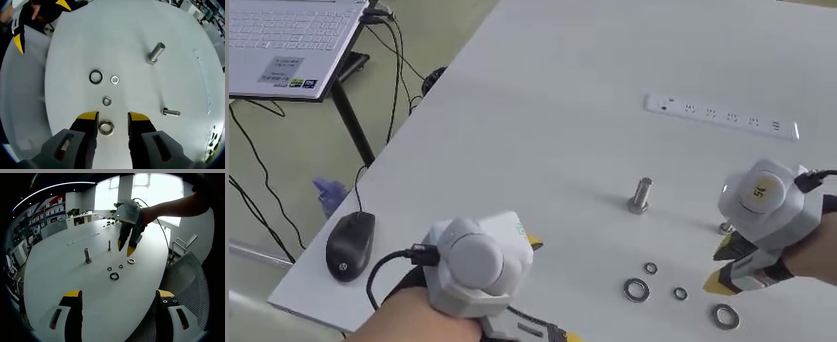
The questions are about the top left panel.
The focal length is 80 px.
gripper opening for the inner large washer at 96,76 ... 3.4 cm
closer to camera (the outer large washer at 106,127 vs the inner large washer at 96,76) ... the outer large washer
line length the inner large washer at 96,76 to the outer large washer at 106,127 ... 11.6 cm
